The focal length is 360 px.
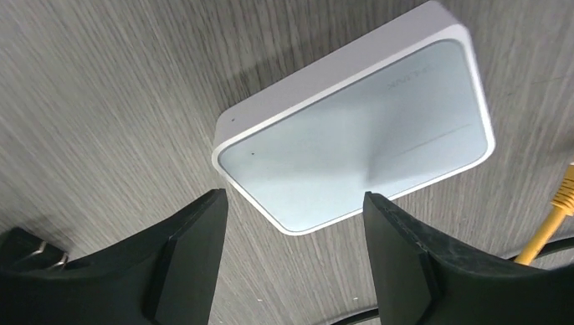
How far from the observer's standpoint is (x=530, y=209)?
0.698 feet

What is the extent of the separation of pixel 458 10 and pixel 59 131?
0.168 metres

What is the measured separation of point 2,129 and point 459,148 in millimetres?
190

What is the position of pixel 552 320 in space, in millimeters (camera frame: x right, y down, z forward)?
(32, 19, 43)

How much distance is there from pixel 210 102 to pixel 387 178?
81 millimetres

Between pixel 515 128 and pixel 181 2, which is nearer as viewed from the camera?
pixel 181 2

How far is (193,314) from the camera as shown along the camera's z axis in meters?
0.106

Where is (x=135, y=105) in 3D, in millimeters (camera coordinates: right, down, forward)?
(-62, -23, 150)

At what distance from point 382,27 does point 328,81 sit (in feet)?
0.098

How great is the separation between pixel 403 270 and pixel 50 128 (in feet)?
0.496

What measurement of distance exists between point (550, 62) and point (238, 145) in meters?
0.133

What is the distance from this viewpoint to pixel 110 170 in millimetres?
174

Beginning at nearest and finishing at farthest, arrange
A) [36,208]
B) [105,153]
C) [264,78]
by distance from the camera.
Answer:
[264,78], [105,153], [36,208]

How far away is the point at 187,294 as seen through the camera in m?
0.099

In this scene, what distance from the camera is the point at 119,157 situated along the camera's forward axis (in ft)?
0.554

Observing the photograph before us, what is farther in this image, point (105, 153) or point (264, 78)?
point (105, 153)

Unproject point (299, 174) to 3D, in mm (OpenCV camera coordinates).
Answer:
(5, 5, 149)

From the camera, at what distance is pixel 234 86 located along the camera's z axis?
14.6 cm

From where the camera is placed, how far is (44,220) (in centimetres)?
19.6

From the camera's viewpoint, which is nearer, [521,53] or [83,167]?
[521,53]

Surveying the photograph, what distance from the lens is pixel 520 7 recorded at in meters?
0.129

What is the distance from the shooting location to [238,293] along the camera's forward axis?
0.260 m

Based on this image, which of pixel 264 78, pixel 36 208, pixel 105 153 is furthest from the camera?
pixel 36 208
